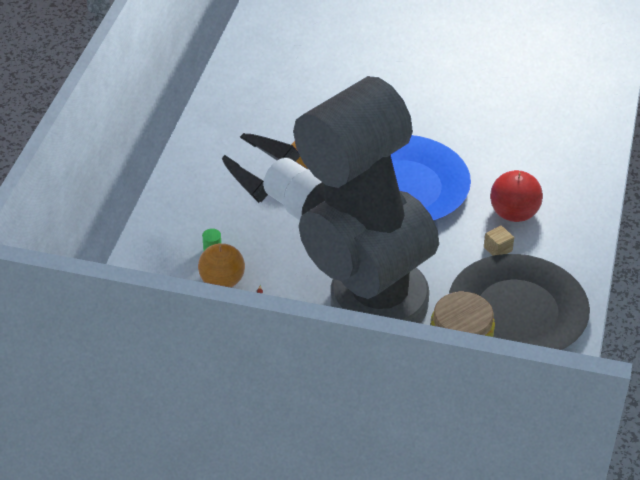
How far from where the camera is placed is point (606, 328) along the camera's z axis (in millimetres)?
3074

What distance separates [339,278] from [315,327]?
0.559 meters

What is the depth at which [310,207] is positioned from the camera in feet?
6.531

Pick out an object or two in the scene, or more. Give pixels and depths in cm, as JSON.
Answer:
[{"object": "cube", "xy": [498, 241], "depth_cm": 212.2}]

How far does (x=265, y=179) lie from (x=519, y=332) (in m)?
0.428

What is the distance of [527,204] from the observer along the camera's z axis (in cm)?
214.9

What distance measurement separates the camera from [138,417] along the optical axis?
1.594 meters

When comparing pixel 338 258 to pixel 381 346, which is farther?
pixel 338 258

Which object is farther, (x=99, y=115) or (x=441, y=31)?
(x=441, y=31)

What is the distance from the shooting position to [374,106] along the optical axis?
6.116ft

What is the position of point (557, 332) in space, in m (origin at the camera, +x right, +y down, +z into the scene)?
(0.338, 0.132, 2.023)

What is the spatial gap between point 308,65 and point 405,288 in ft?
1.994

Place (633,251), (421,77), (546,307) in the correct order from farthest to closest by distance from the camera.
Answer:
(633,251), (421,77), (546,307)

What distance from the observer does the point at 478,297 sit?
1916 millimetres

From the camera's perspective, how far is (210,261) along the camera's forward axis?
80.84 inches

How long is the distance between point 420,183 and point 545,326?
34.5cm

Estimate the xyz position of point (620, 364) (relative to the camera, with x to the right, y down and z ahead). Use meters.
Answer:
(0.288, 0.119, 1.363)

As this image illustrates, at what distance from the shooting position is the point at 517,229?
2186 millimetres
